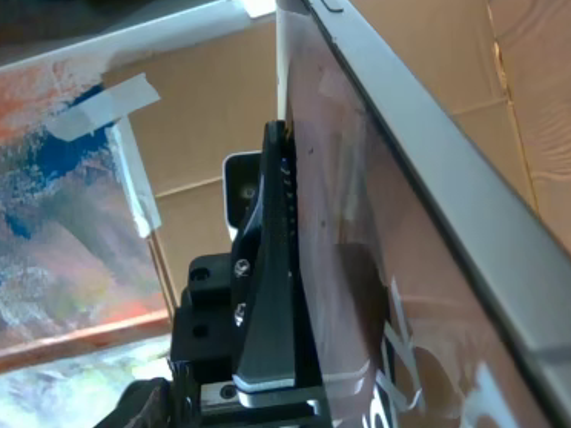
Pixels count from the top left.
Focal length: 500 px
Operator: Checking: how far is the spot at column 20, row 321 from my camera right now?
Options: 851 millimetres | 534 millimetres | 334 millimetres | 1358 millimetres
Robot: 851 millimetres
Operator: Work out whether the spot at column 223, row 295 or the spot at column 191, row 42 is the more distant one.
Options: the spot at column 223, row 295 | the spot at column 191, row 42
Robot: the spot at column 191, row 42
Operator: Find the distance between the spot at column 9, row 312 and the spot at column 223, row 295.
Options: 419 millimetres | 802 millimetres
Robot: 802 millimetres
